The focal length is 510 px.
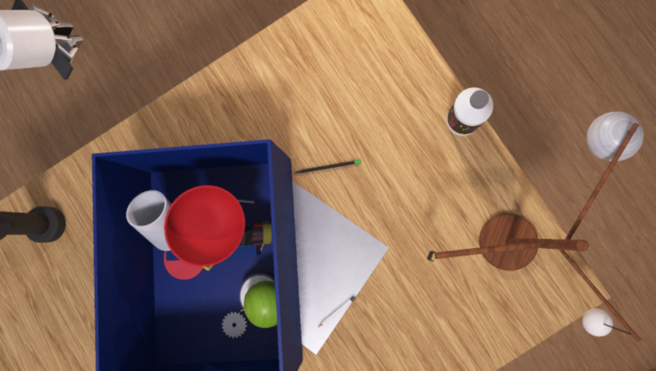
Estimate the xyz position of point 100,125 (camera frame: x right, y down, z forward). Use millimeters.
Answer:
(-882, -232, 1972)

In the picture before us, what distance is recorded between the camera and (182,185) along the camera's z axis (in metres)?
1.049

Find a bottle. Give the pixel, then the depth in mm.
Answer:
(469, 111), 890 mm

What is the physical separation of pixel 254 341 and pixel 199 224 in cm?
28.8

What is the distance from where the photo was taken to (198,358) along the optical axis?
101.2cm

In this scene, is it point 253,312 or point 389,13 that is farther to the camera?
point 389,13

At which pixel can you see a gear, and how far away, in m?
[230,325], 1.005 m

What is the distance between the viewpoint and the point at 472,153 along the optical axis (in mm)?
1011

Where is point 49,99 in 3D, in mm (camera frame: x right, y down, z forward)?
(-1095, -339, 2000)

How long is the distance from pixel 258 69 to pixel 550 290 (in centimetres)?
72.8

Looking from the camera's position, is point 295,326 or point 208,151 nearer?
point 208,151

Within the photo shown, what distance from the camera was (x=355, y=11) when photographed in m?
1.059

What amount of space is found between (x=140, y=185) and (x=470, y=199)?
0.651 m

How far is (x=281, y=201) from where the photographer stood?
879mm

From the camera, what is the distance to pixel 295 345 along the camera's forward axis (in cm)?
92.4

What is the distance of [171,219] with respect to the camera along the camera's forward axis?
830 mm

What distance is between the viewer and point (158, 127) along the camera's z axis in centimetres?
106.8

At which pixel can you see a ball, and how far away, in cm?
(597, 322), 78.5 cm

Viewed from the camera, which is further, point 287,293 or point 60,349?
point 60,349

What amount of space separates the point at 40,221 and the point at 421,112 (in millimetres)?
787
